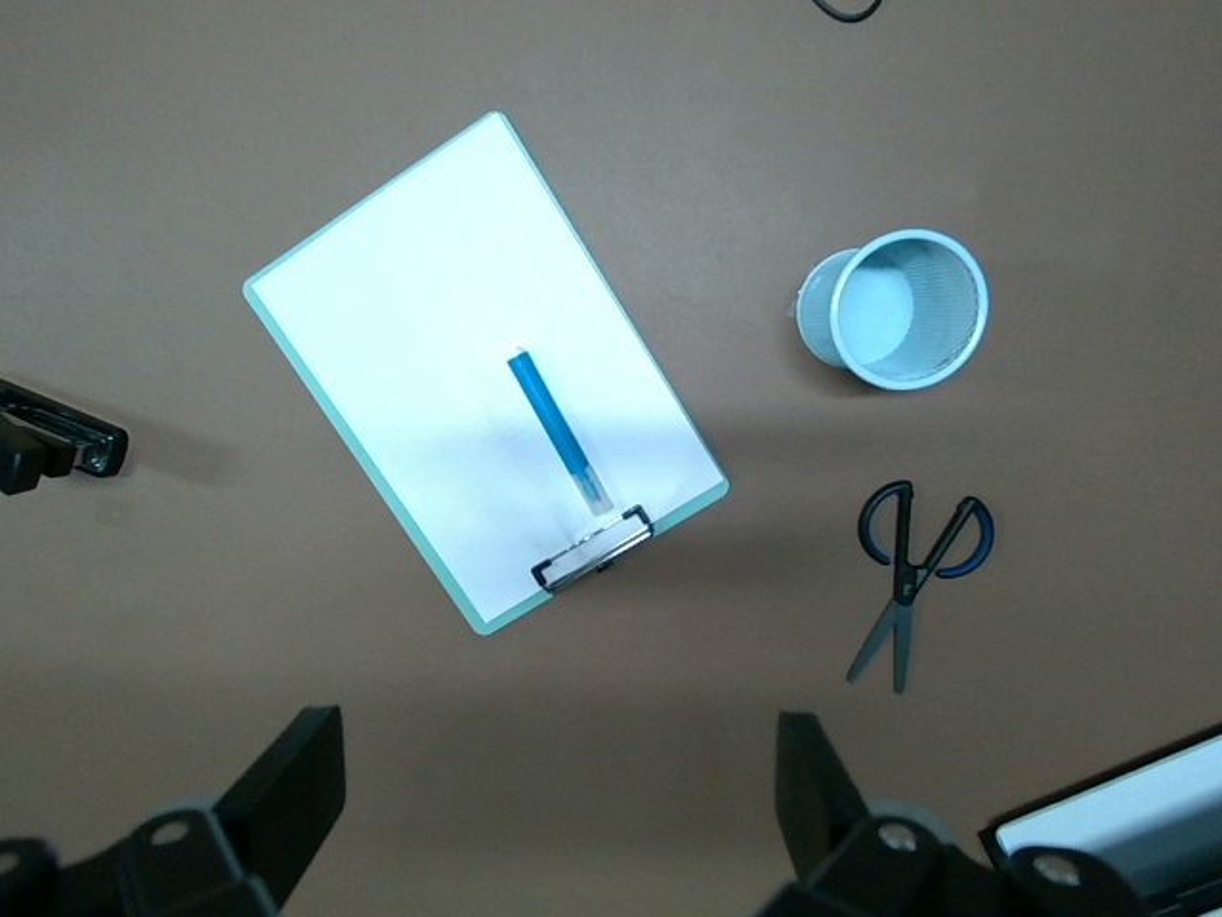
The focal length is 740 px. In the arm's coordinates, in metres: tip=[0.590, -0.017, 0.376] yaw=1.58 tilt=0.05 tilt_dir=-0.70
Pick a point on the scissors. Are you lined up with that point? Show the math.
Scissors: pixel (909, 574)
Spot straight below the gripper: (611, 465)
Offset right in the image ≈ 0.219 m
Offset up in the image ≈ -0.083 m
Image right, in the arm's axes = (cos(yaw), sin(yaw)) = (cos(1.58), sin(1.58)) = (-0.009, 1.000)
Image up, in the arm's axes = (-sin(yaw), cos(yaw)) = (-1.000, -0.009)
Move = offset right × image right + offset up × image up = 0.219 × (-0.009, 1.000) + (-0.083) × (-1.000, -0.009) = (0.081, 0.220) m
Target = tip + move = (0.590, -0.017) + (0.081, 0.220) = (0.671, 0.203) m
Length of the move = √(0.081² + 0.220²) = 0.234 m
Lined up (within 0.02 m)? 0.234 ≥ 0.02, so no
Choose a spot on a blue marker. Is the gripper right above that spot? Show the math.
Blue marker: pixel (541, 400)
Spot straight below the gripper: (611, 465)
Offset right in the image ≈ -0.048 m
Offset up in the image ≈ 0.048 m
Image right, in the arm's axes = (cos(yaw), sin(yaw)) = (cos(1.58), sin(1.58)) = (-0.009, 1.000)
Image up, in the arm's axes = (-sin(yaw), cos(yaw)) = (-1.000, -0.009)
Move = offset right × image right + offset up × image up = -0.048 × (-0.009, 1.000) + 0.048 × (-1.000, -0.009) = (-0.048, -0.048) m
Target = tip + move = (0.590, -0.017) + (-0.048, -0.048) = (0.542, -0.065) m
Length of the move = √((-0.048)² + (-0.048)²) = 0.068 m
Lined up (within 0.02 m)? 0.068 ≥ 0.02, so no
